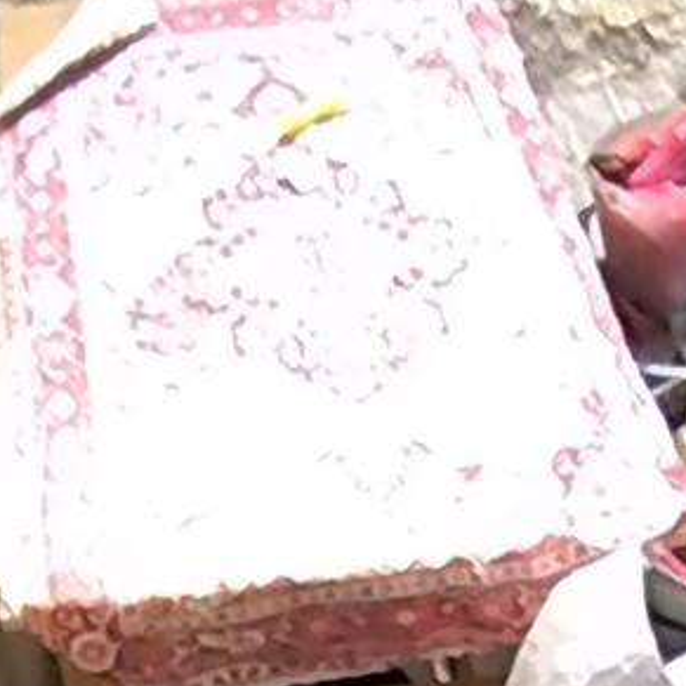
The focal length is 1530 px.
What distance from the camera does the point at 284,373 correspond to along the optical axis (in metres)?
1.368

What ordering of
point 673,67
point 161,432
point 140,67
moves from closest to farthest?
point 161,432, point 140,67, point 673,67

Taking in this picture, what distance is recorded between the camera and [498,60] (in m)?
1.713

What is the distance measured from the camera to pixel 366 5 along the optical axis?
178.6 centimetres

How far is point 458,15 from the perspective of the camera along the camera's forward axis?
69.22 inches

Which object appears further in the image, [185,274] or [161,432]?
[185,274]

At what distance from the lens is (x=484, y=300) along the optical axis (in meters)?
1.423

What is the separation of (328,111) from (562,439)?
0.521m

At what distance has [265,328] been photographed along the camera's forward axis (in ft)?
4.609

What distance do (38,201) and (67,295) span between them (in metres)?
0.145

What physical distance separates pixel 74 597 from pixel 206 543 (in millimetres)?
113

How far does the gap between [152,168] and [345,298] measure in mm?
281

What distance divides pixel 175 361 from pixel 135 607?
0.889 ft

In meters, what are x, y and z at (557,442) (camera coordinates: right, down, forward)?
(0.179, 0.083, 1.279)

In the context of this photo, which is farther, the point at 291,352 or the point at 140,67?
the point at 140,67

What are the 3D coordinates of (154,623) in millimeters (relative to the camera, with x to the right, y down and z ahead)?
(-148, 219, 1186)

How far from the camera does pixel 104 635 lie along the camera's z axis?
1188 mm

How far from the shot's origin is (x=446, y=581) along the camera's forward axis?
1208 millimetres

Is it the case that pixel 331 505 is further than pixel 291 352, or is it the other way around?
pixel 291 352

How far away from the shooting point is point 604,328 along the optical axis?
4.611ft

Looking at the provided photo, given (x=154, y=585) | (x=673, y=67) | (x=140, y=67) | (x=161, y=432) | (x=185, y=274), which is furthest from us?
(x=673, y=67)

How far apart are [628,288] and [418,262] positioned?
0.258 meters

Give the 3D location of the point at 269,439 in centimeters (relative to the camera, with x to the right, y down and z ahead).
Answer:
(-6.3, 8.3, 131.2)
